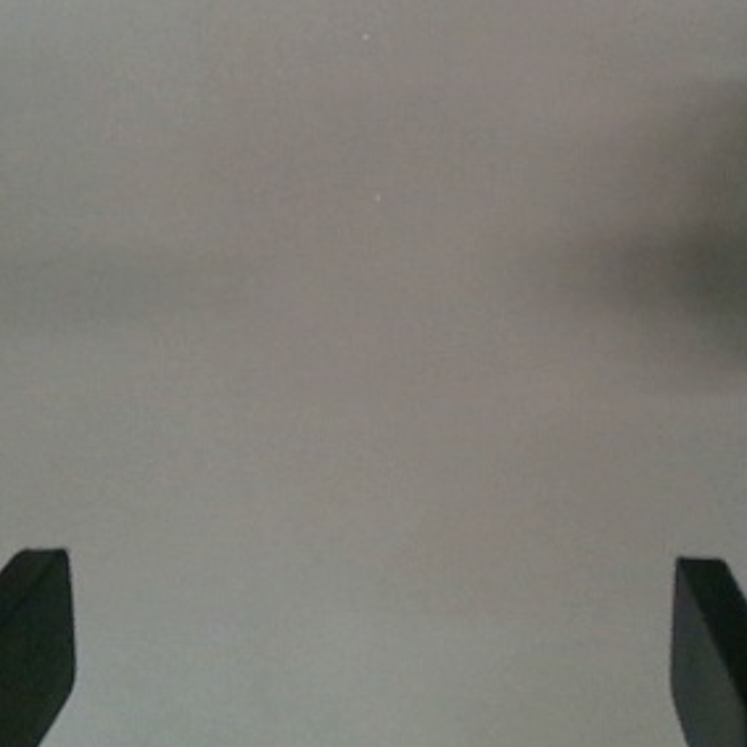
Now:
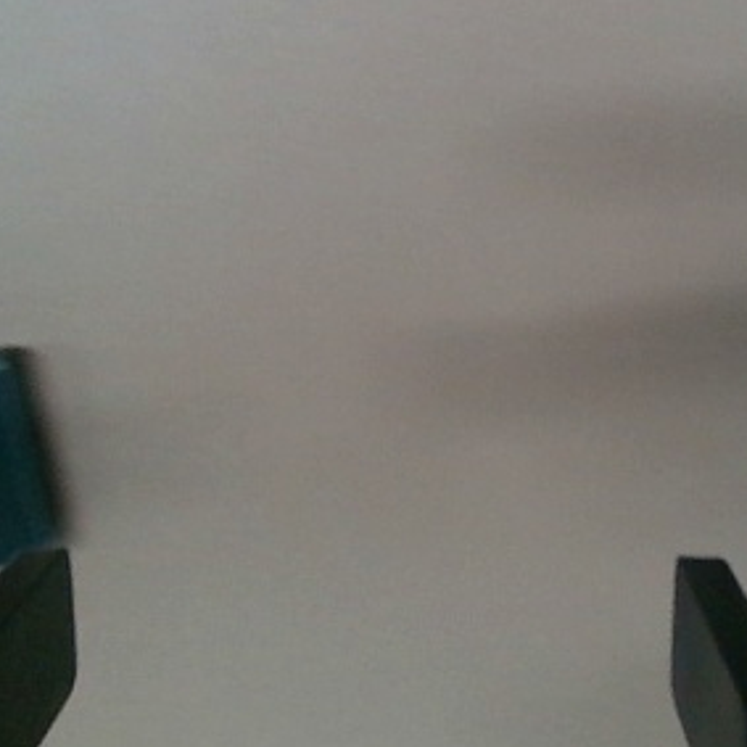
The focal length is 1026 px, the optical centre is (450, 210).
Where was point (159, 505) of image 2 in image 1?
out of view
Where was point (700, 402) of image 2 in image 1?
[69, 220]
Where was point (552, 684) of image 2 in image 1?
out of view
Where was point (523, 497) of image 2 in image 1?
out of view
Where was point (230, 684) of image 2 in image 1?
out of view
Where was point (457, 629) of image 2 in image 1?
out of view
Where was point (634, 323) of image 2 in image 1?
[9, 147]
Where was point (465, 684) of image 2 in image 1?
out of view
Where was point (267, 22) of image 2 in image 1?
out of view
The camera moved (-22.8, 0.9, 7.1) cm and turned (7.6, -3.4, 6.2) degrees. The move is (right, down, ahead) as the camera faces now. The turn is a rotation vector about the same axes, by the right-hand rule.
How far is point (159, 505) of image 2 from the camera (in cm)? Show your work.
Match in image 1: out of view, so can't triangulate
Depth by eye ≈ 39.5 cm
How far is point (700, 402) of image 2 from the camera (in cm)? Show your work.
Match in image 1: (69, 220)
Lens distortion: small
With the camera's turn undone = (69, 220) rotated by (-7.6, 3.4, -6.2) degrees = (143, 393)
Parallax in x = 143 − 700 = -557 px
Pixels from centre = 143 − 450 = -307 px
Depth = (focal length × move right − pixels from centre × move ahead) / parallax = (1026 × (-22.8) − (-307) × 7.1) / (-557) = (-23392.8 − (-2179.7)) / (-557) = -21213.1 / (-557) = 38.1 cm
